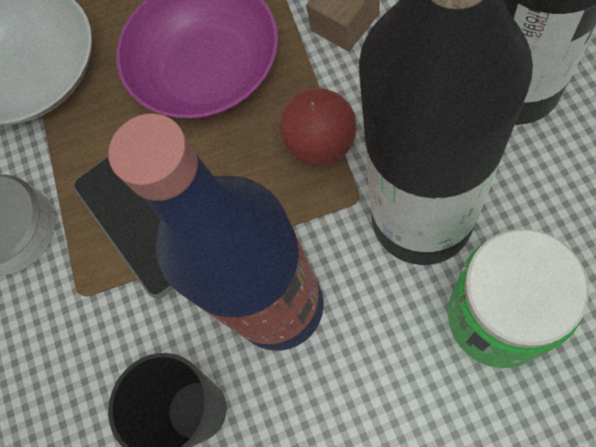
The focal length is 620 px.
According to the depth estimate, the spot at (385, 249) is 53 cm from the camera.
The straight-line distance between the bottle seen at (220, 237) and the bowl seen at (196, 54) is 36 cm.
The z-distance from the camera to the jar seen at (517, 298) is 39 cm.
